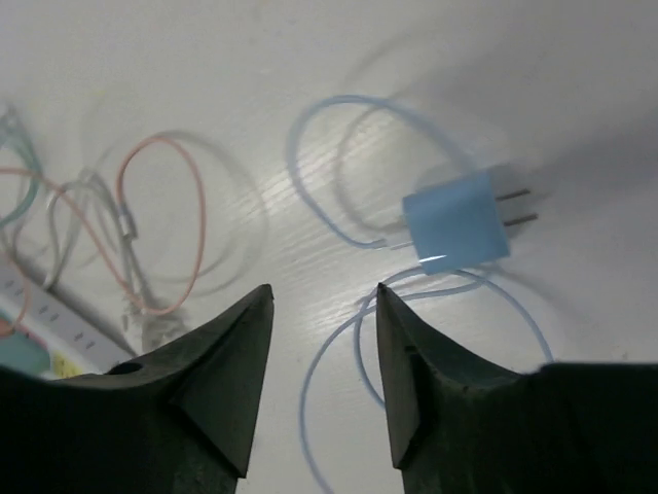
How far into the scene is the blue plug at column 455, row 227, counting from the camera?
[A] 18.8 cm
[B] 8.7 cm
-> [A] 18.8 cm
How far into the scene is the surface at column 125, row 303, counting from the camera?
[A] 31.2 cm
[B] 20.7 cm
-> [A] 31.2 cm
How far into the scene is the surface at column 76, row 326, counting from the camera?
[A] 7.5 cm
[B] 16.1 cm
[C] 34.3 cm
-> [C] 34.3 cm
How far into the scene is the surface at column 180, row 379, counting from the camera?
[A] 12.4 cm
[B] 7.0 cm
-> [B] 7.0 cm
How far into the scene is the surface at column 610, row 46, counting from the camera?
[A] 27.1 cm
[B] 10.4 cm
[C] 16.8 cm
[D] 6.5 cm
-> [C] 16.8 cm
